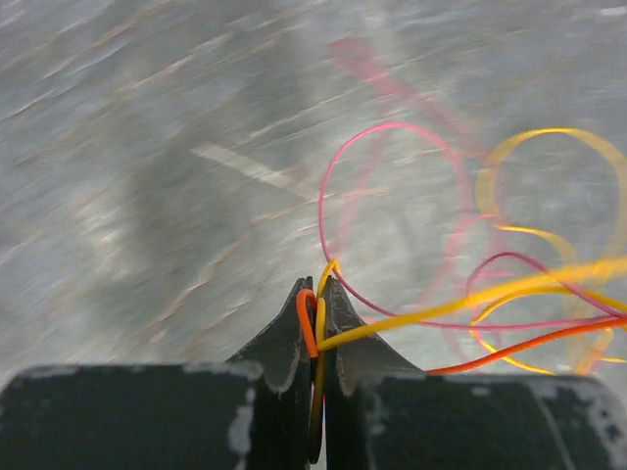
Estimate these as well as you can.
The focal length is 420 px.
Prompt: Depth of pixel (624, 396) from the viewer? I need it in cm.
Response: About 33.1 cm.

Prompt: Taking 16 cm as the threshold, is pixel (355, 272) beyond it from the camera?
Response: Yes

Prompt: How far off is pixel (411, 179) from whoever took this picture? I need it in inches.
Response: Roughly 8.8 in.

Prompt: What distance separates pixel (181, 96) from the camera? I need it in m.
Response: Somewhere near 0.178 m.

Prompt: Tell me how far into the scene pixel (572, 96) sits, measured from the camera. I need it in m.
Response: Close to 0.251 m.

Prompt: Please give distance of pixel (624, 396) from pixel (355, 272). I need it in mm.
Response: Just about 277 mm.

